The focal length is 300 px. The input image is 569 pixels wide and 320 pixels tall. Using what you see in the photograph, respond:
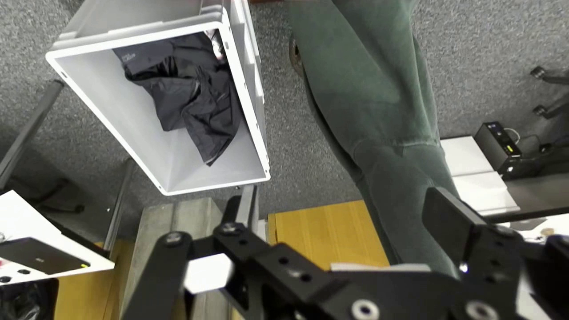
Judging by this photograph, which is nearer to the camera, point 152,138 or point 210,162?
point 152,138

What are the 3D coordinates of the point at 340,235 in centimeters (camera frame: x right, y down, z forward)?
(51.2, 64.3, 258.3)

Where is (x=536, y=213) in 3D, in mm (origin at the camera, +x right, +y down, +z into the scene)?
(1415, 298, 1680)

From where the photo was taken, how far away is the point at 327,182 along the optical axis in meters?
2.48

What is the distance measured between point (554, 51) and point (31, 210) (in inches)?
102.87

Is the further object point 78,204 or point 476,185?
point 78,204

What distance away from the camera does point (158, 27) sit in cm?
65.1

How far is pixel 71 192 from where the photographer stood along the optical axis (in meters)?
2.26

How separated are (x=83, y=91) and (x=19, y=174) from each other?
1.88 metres

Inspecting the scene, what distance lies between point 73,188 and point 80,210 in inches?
11.63

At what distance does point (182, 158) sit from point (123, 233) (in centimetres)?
209.8

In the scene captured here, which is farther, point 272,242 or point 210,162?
point 272,242

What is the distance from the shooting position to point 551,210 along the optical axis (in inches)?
66.10

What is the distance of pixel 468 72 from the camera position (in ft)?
5.64

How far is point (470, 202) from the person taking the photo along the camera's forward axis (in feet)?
5.91

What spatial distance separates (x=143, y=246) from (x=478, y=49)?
2.54 metres

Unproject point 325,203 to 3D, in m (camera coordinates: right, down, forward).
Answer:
(0.413, 0.400, 2.752)

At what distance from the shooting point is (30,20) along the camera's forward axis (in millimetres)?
1296

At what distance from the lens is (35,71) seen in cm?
148.0

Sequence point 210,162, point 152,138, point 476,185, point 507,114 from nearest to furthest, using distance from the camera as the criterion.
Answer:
point 152,138 → point 210,162 → point 476,185 → point 507,114

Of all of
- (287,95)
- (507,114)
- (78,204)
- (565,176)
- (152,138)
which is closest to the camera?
(152,138)

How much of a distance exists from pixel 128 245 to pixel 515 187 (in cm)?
356.1

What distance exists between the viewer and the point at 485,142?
2048 mm
